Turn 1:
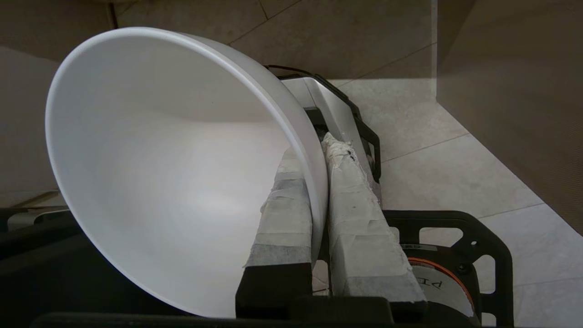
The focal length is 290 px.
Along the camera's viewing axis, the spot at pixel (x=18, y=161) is 97.1cm out.
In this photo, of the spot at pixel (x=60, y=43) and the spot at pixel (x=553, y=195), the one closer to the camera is the spot at pixel (x=553, y=195).
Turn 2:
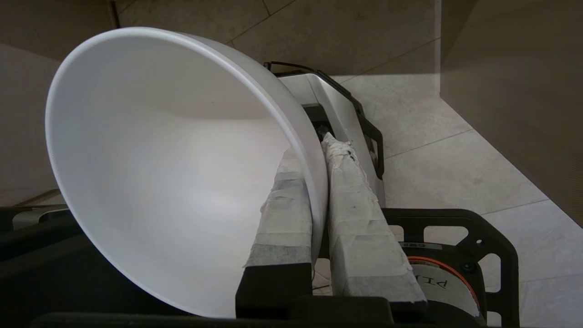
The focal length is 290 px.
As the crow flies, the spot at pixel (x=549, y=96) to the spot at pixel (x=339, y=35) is 84.3cm.
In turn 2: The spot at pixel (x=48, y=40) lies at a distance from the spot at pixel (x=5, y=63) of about 16.2cm.
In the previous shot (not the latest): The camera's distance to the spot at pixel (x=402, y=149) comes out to 112.9cm.
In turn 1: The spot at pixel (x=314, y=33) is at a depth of 107.0cm.
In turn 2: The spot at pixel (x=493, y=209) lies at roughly 111.7cm from the camera.
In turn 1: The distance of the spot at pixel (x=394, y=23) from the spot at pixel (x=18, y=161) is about 134.4cm.
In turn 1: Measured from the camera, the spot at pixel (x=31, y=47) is 97.2cm away.
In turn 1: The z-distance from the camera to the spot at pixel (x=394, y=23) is 99.1cm.
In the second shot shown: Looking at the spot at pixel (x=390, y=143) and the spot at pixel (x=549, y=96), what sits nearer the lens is the spot at pixel (x=549, y=96).
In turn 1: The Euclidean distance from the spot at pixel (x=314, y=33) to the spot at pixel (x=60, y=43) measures 92.7cm.
